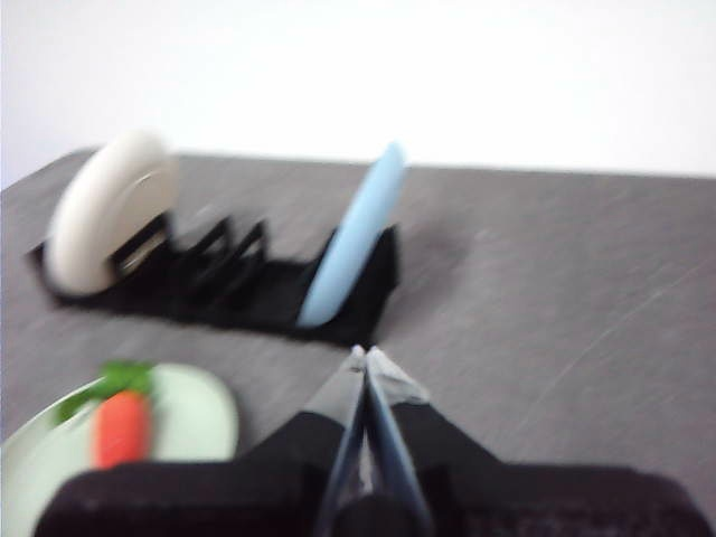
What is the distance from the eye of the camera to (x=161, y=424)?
1.500 ft

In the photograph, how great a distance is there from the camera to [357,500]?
79mm

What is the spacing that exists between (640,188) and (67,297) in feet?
2.480

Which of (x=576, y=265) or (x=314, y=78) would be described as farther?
(x=314, y=78)

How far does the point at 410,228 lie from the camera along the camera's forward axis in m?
0.680

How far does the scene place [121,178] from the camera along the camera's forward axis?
1.628ft

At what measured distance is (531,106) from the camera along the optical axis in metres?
0.735

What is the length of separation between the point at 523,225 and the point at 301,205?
1.051 ft

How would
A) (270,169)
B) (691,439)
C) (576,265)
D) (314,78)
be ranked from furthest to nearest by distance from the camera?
(270,169)
(314,78)
(576,265)
(691,439)

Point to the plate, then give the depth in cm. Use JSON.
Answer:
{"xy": [189, 421], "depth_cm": 45.5}

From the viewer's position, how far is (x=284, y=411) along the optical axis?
0.457 m

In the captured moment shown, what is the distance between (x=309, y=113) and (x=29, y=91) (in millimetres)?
581

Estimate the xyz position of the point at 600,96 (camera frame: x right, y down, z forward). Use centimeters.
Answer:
(32.3, -23.6, 70.2)

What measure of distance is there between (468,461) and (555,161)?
767mm

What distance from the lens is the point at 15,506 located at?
0.401 m

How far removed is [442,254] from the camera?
626mm

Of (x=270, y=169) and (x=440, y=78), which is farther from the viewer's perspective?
(x=270, y=169)

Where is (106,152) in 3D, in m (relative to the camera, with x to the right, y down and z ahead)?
(-0.248, -0.109, 0.483)
